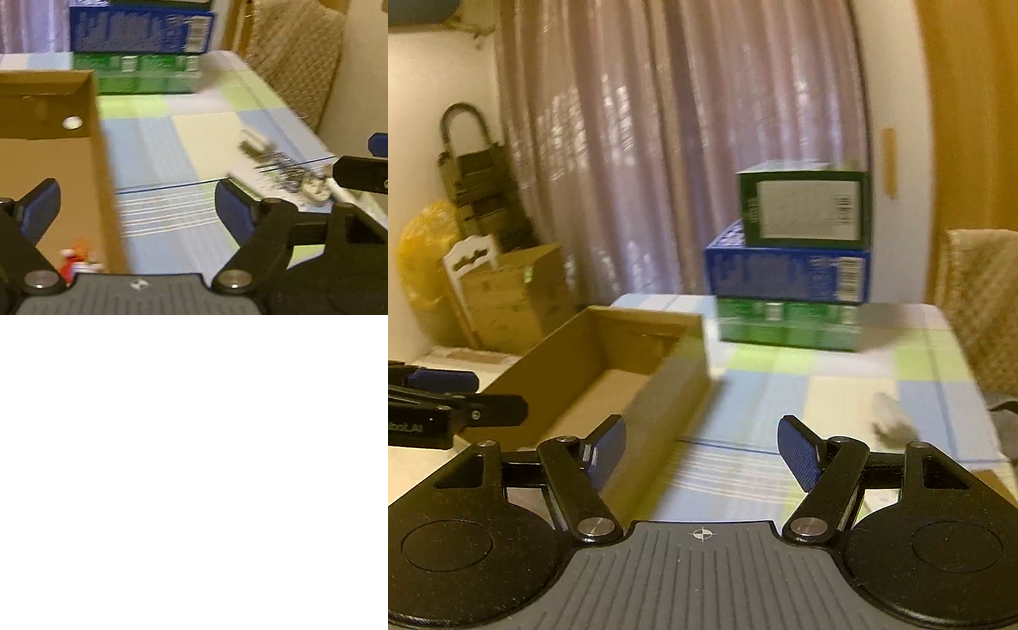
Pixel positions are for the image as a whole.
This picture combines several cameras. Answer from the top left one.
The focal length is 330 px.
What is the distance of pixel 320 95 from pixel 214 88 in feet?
1.76

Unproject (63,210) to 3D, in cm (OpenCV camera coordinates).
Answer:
(-17.1, 7.5, 41.5)

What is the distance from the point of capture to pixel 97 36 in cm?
54.3

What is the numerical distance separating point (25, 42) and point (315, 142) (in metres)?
1.45

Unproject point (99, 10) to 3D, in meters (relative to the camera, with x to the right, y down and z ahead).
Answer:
(-0.159, -0.252, 0.512)

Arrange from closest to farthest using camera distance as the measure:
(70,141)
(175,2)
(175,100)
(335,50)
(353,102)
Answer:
1. (70,141)
2. (175,2)
3. (175,100)
4. (335,50)
5. (353,102)

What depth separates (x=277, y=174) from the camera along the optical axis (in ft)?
1.86

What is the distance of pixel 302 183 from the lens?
21.07 inches

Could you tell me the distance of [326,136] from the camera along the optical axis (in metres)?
1.24

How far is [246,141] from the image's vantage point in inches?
22.56

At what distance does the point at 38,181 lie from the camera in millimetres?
440

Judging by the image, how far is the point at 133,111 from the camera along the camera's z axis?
619mm

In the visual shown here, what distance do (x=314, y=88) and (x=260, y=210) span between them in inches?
42.03

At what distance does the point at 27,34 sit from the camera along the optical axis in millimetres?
1407

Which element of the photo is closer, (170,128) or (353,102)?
(170,128)

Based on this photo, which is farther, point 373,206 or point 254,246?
point 373,206

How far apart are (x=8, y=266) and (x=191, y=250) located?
37.6cm
